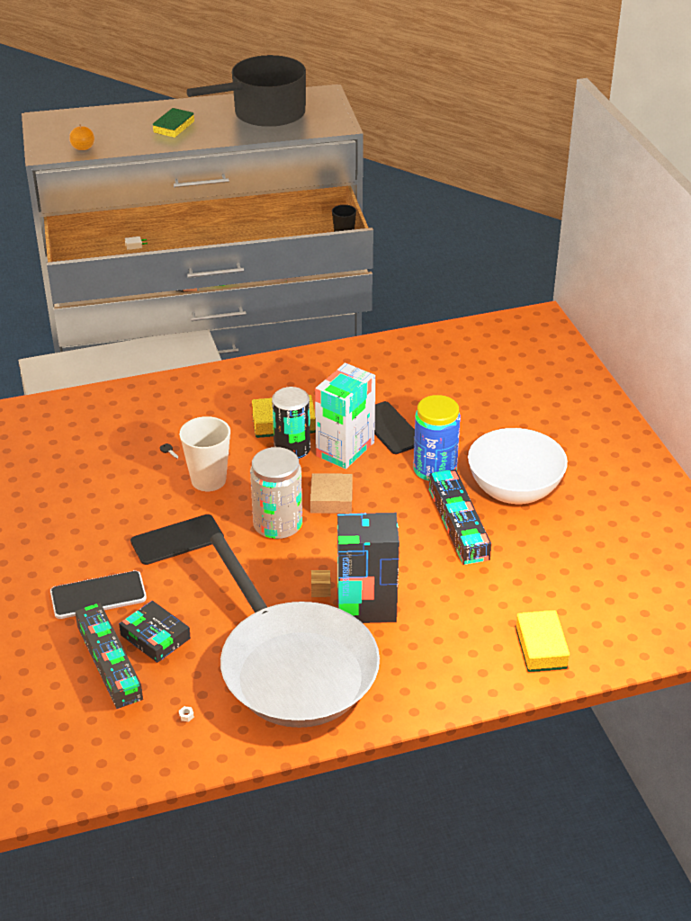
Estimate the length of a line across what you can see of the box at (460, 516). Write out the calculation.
Actual size ~ 5.5 cm
Opposite edges: (445, 523), (474, 510)
Size in the image = sqrt((474 - 445)**2 + (523 - 510)**2) = 32 px
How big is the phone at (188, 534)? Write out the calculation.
Actual size ~ 14.5 cm
Opposite edges: (136, 551), (218, 526)
Size in the image = sqrt((218 - 136)**2 + (551 - 526)**2) = 86 px
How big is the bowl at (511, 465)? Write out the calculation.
Actual size ~ 16.7 cm
Opposite edges: (470, 465), (566, 465)
Size in the image = 566 - 470 = 96 px
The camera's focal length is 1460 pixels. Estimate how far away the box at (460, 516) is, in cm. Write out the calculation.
Distance = focal length * actual size / size in the image = 1460 * 5.5 / 32 = 250.9 cm
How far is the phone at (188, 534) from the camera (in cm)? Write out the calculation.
Distance = focal length * actual size / size in the image = 1460 * 14.5 / 86 = 246.2 cm
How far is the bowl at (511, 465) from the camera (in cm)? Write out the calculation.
Distance = focal length * actual size / size in the image = 1460 * 16.7 / 96 = 254.0 cm
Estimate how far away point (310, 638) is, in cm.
229.5
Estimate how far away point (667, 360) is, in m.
2.594
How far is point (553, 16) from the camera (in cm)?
452.5
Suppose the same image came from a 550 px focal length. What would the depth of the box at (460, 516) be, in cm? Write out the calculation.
Distance = focal length * actual size / size in the image = 550 * 5.5 / 32 = 94.5 cm
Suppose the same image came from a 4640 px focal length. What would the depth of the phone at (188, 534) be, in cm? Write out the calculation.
Distance = focal length * actual size / size in the image = 4640 * 14.5 / 86 = 782.3 cm
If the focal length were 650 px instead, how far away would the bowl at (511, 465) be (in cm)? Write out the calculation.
Distance = focal length * actual size / size in the image = 650 * 16.7 / 96 = 113.1 cm
